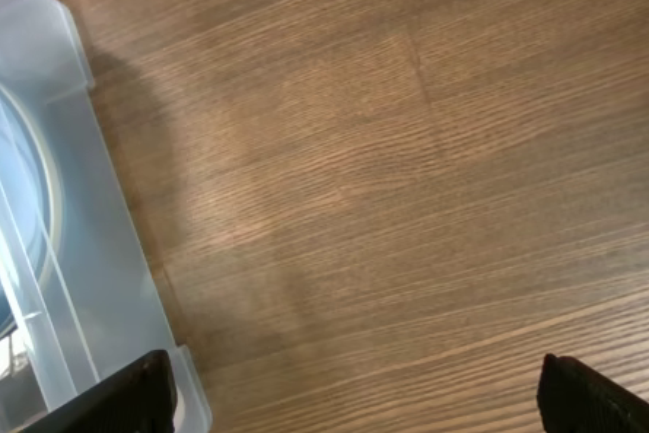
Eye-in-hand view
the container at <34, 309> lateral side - Left
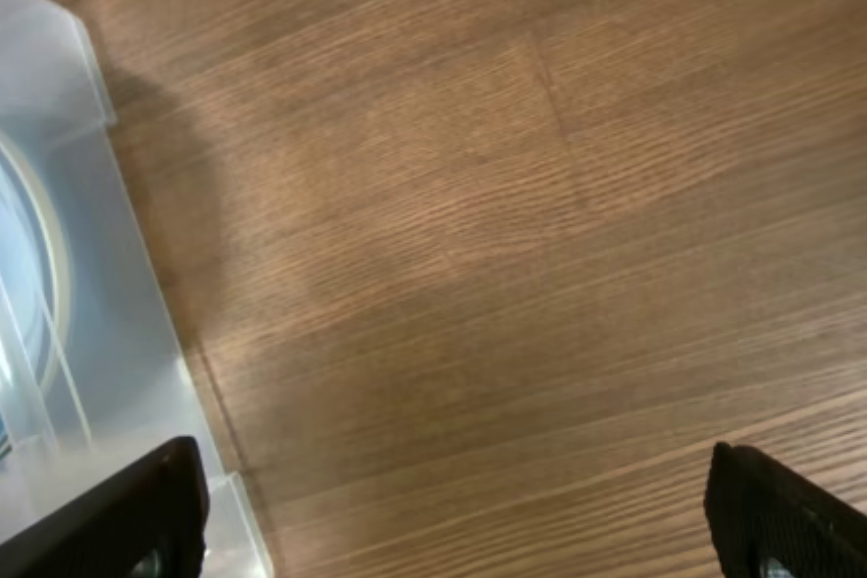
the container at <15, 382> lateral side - Left
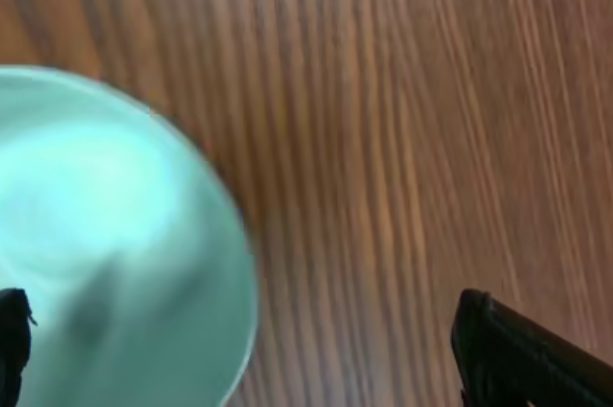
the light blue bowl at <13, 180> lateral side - Left
